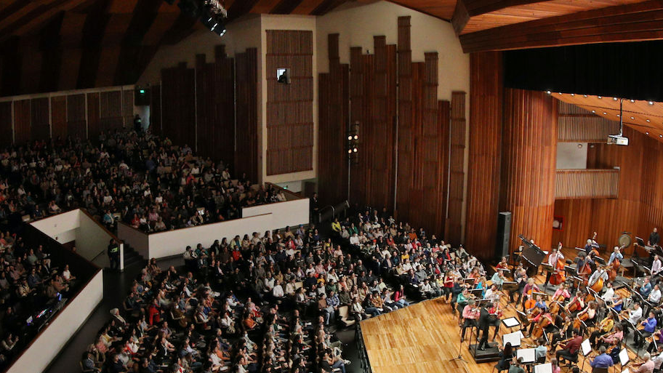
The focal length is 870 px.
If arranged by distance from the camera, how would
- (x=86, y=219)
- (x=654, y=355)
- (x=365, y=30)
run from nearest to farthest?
(x=654, y=355)
(x=86, y=219)
(x=365, y=30)

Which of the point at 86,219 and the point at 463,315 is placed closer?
the point at 463,315

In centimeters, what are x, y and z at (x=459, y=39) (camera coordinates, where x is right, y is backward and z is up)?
(241, -1662, 275)

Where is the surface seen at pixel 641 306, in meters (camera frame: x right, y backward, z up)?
(4.23, -11.96, -1.64)

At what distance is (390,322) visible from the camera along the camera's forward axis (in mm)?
12980

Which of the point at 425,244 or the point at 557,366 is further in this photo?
the point at 425,244

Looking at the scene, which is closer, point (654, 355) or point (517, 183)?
point (654, 355)

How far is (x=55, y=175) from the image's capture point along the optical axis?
1676 cm

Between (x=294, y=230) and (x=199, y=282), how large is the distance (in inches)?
139

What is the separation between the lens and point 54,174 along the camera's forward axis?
1678 centimetres

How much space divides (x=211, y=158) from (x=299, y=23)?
3.86m

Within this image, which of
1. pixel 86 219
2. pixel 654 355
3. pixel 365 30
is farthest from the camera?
pixel 365 30

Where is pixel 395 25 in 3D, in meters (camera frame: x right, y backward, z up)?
(1.30, -17.86, 3.24)

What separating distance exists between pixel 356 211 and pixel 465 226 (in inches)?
101

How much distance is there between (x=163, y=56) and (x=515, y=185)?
31.5 ft

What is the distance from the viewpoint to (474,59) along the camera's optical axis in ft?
55.6

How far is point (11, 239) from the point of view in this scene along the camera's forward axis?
13.1 meters

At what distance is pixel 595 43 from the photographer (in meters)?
12.2

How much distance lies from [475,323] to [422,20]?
24.5 ft

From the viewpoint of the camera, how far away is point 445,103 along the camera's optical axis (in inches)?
683

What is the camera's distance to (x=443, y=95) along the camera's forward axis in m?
17.4

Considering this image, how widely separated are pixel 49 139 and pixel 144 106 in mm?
2807

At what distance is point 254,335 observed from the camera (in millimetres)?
11307
